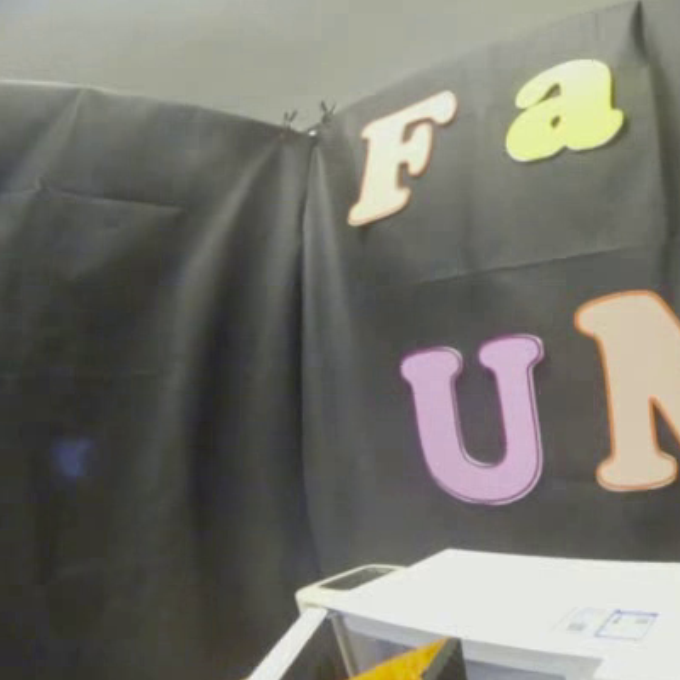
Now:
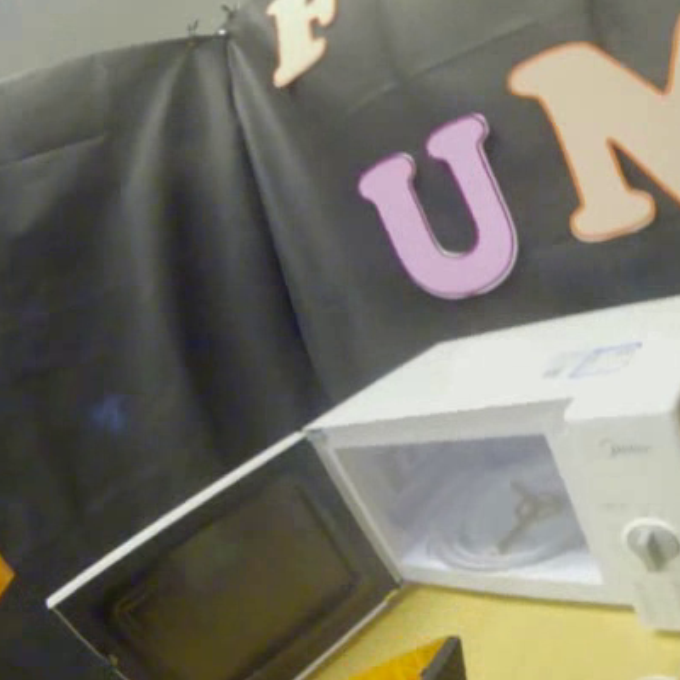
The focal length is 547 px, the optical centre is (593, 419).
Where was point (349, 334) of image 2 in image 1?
[354, 495]
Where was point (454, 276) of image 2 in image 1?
[472, 482]
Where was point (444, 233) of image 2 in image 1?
[473, 440]
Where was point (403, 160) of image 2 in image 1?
[452, 355]
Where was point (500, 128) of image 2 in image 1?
[554, 355]
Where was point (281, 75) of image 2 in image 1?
[357, 213]
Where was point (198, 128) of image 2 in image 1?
[263, 236]
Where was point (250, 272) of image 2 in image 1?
[274, 405]
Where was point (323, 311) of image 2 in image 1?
[334, 466]
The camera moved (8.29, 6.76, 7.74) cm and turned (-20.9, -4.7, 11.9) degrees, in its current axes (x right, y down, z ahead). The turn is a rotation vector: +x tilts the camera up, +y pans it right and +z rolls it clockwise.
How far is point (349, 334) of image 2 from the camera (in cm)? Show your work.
Match in image 1: (354, 495)
Lens distortion: too large to triangulate
Depth: about 97.1 cm
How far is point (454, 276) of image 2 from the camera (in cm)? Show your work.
Match in image 1: (472, 482)
Lens distortion: too large to triangulate
Depth: about 81.0 cm
